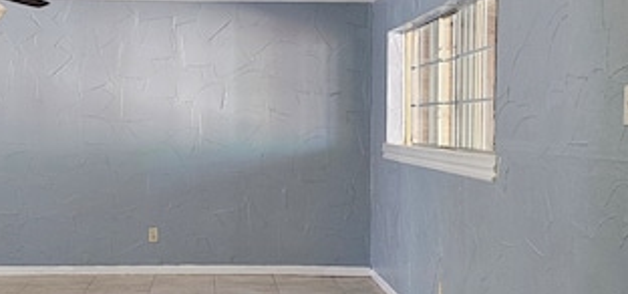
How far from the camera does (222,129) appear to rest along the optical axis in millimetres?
7243

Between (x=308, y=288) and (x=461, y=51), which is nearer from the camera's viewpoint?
(x=461, y=51)

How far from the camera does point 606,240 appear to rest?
9.70 ft

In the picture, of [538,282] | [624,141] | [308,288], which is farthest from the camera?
[308,288]

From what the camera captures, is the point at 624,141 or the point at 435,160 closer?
the point at 624,141

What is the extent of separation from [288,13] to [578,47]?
14.0ft

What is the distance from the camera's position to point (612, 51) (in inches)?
114

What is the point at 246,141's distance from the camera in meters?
7.27

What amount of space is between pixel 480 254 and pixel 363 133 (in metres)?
3.04

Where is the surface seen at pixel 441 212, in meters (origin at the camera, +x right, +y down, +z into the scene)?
(0.68, 0.35, 5.07)

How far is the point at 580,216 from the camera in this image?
3172mm

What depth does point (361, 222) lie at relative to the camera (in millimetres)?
7373

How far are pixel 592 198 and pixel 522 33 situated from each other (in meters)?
0.95

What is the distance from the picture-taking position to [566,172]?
3.28m

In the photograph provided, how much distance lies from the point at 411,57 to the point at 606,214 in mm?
3562

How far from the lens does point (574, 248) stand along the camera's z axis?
322 centimetres

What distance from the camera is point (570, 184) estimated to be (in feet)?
10.7

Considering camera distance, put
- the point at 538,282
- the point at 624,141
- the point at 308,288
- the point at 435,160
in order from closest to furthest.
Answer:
the point at 624,141 → the point at 538,282 → the point at 435,160 → the point at 308,288

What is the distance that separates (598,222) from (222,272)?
4.57 m

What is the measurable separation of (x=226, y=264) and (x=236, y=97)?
1.32 m

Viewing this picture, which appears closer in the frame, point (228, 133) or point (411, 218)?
point (411, 218)

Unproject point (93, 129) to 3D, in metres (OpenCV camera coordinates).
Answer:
(-1.71, -0.13, 7.10)

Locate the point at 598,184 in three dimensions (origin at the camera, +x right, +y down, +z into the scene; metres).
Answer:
(0.89, 0.12, 3.02)
